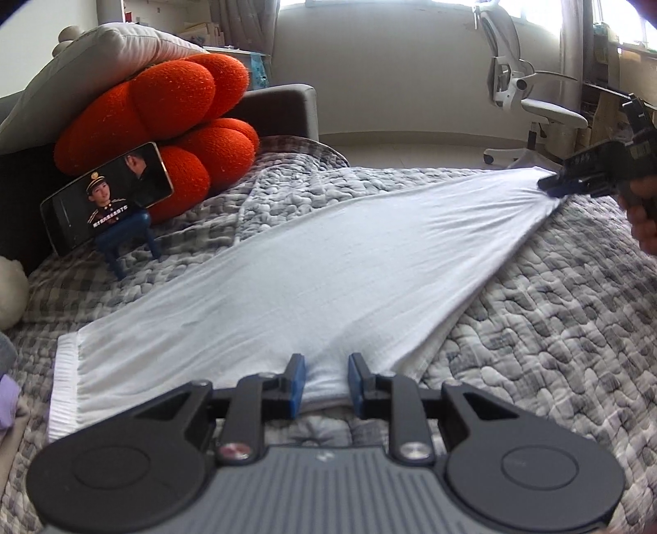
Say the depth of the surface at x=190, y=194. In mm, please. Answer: It's about 365 mm away.
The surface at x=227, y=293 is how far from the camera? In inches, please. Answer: I'd say 9.1 in.
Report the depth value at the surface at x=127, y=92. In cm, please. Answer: Depth: 28.4 cm.
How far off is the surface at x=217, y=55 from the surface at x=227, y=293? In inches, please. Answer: Estimated: 15.8 in.
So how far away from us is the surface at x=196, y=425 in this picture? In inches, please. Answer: 2.8 in or so.
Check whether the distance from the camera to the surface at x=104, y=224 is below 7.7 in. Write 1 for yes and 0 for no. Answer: 0
